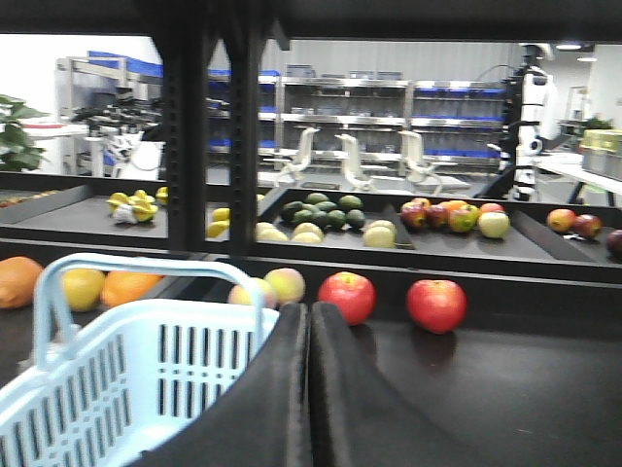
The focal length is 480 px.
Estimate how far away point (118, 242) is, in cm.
109.9
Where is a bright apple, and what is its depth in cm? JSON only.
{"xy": [434, 302], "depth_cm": 79.0}
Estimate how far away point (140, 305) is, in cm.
52.5
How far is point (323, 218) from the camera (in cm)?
141.4
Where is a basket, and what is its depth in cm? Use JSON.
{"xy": [104, 394], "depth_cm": 48.1}
